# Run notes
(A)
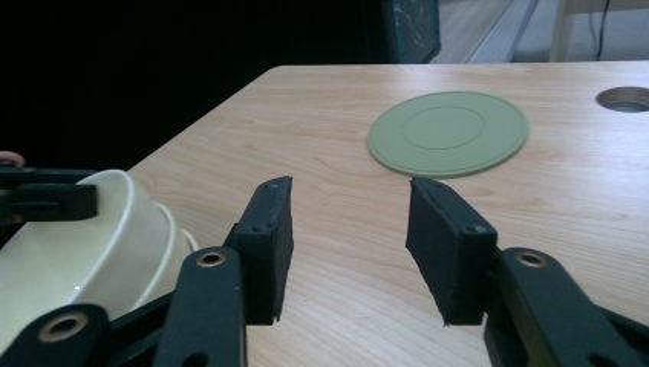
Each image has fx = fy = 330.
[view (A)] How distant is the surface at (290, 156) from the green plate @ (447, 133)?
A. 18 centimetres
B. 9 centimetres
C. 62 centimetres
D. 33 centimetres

A

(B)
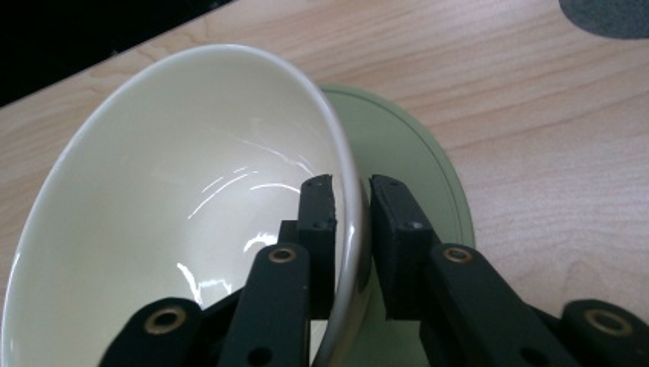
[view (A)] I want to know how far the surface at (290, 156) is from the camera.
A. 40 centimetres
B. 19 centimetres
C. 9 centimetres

A

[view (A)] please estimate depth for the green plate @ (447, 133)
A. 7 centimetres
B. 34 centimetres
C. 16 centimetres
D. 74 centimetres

B

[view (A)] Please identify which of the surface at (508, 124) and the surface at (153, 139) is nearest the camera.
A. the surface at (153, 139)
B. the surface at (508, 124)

B

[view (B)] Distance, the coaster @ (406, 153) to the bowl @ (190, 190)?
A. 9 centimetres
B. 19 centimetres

A

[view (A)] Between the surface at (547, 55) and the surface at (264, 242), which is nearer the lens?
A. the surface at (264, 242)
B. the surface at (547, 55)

A

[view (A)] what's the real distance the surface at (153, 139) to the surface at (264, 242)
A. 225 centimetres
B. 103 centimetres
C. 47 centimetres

B

